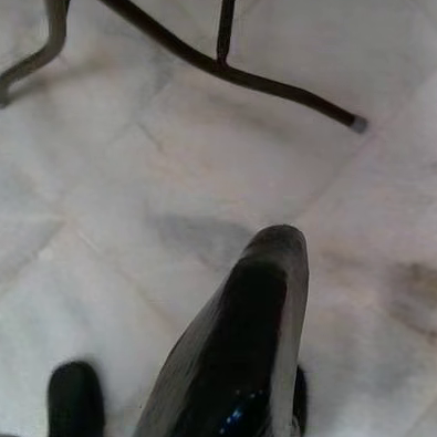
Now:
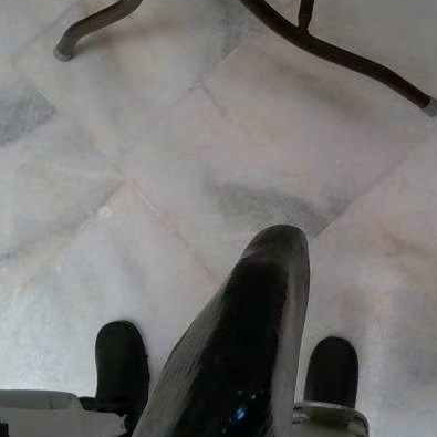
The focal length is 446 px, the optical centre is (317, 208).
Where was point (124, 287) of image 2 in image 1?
[68, 328]
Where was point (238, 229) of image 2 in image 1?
[180, 260]
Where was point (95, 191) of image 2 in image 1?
[35, 235]
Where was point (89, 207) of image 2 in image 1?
[29, 251]
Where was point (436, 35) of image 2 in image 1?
[359, 57]
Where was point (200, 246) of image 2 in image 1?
[143, 280]
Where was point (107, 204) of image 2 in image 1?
[48, 246]
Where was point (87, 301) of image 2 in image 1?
[31, 347]
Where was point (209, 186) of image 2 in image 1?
[149, 220]
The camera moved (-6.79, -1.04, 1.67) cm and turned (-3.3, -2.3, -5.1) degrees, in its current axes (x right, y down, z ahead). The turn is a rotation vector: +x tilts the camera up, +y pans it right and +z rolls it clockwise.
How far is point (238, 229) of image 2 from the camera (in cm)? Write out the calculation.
Match in image 1: (180, 260)
Lens distortion: small
Corrected for the turn = (180, 260) rotated by (3.3, 2.3, 5.1) degrees = (197, 222)
Disparity in x = 197 - 238 = -41 px
Pixels from centre = 197 - 317 = -120 px
Depth = (focal length × move right - pixels from centre × move ahead) / disparity = (446 × (-6.79) - (-120) × 1.67) / (-41) = (-3028.34 - (-200.4)) / (-41) = -2827.94 / (-41) = 69.0 cm
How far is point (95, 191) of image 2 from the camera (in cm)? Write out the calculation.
Match in image 1: (35, 235)
Lens distortion: small
Corrected for the turn = (35, 235) rotated by (3.3, 2.3, 5.1) degrees = (59, 185)
Disparity in x = 59 - 95 = -36 px
Pixels from centre = 59 - 317 = -258 px
Depth = (focal length × move right - pixels from centre × move ahead) / disparity = (446 × (-6.79) - (-258) × 1.67) / (-36) = (-3028.34 - (-430.86)) / (-36) = -2597.48 / (-36) = 72.2 cm
